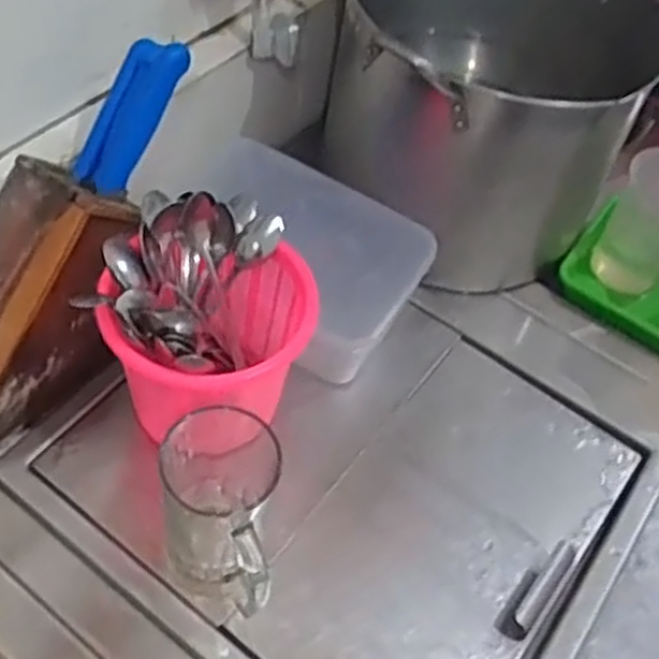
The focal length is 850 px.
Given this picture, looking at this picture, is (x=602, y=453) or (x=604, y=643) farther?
(x=602, y=453)

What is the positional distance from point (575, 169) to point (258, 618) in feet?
1.64

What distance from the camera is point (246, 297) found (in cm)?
74.0

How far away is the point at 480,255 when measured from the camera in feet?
2.93

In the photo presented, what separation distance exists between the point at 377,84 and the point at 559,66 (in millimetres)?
254

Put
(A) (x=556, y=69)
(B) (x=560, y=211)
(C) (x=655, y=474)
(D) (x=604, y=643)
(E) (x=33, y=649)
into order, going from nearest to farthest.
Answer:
1. (E) (x=33, y=649)
2. (D) (x=604, y=643)
3. (C) (x=655, y=474)
4. (B) (x=560, y=211)
5. (A) (x=556, y=69)

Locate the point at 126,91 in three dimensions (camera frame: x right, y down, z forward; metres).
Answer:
(-0.163, -0.190, 0.670)

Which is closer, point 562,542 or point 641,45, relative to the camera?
point 562,542

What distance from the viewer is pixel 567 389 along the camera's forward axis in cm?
81.6

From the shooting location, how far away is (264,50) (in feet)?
2.80

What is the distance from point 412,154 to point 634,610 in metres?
0.46

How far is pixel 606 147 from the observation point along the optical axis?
32.13 inches

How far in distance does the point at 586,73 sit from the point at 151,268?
0.55 meters

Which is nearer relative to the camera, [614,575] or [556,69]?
[614,575]

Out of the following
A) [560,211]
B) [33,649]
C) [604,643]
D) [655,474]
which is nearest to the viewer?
[33,649]

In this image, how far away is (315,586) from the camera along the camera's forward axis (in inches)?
26.27

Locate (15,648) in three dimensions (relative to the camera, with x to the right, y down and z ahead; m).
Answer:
(-0.227, 0.231, 0.619)

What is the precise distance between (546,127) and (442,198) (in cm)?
13.3

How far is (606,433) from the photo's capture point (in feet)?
2.60

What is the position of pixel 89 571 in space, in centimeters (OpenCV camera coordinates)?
(-18.4, 18.5, 65.6)

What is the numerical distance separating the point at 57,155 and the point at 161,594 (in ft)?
1.22

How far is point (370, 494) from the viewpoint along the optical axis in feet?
2.38

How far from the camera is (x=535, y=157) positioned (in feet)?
2.66
